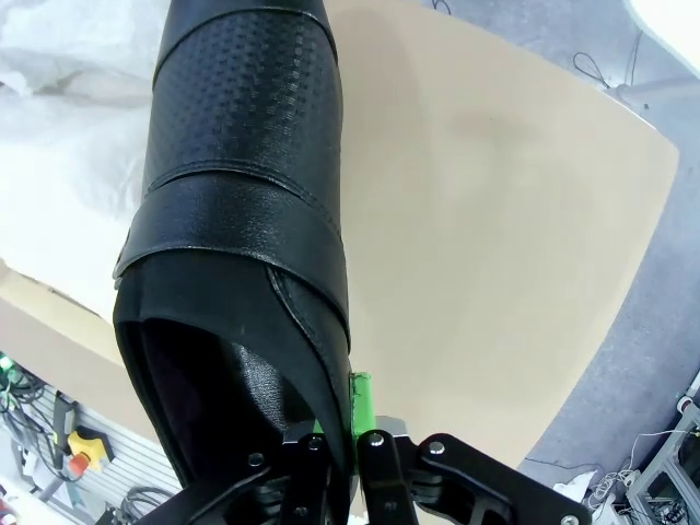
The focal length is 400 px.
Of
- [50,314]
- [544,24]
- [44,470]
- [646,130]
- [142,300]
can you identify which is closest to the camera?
[142,300]

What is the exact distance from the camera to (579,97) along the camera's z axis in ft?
1.00

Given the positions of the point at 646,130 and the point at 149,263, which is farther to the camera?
the point at 646,130

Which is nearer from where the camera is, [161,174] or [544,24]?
[161,174]

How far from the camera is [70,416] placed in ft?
2.11

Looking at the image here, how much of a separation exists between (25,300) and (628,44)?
5.581 feet

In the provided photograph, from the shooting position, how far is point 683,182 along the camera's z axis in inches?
41.74

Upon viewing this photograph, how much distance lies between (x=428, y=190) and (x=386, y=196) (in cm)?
3.8

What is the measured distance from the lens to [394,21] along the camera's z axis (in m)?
0.30

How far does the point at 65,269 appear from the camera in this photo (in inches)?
15.01

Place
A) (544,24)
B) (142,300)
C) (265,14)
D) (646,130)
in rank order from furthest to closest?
1. (544,24)
2. (646,130)
3. (265,14)
4. (142,300)

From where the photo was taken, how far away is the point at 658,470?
126.7cm

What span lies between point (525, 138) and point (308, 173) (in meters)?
0.29

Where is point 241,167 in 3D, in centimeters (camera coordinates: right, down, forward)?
(-2.8, -2.8, 9.7)

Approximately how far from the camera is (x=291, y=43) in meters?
0.11

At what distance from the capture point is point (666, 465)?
1230 millimetres

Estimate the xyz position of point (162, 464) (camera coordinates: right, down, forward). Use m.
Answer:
(-0.383, 0.387, 0.691)

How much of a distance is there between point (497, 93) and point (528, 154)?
0.06 meters

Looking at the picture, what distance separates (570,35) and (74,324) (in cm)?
145.8

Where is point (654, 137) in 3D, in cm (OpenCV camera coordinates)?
(31.2, -14.1, 30.3)

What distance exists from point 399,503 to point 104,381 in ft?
1.72

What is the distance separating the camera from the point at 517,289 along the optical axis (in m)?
0.37

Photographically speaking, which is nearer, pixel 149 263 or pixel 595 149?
pixel 149 263
